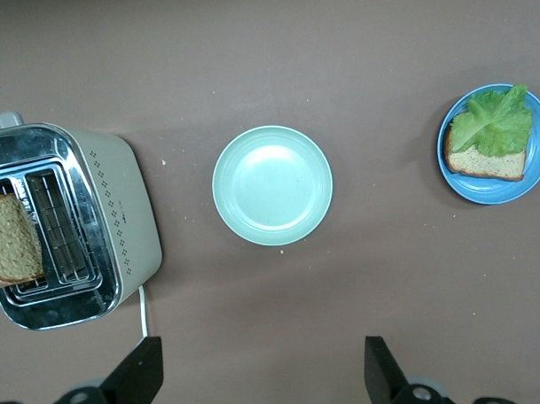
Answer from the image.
Input: which direction does the bread slice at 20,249 need to be dragged to reach the mint green plate at 272,181, right or left?
Output: right
Input: Relative to the toaster, is the gripper on the right?
Output: yes
Input: Direction in the image for moving the mint green plate at 272,181 to the bread slice? Answer up or down.
Output: down
Input: If the gripper has to reach the toaster, which way should it move vertically in the image, up or down?
Output: up
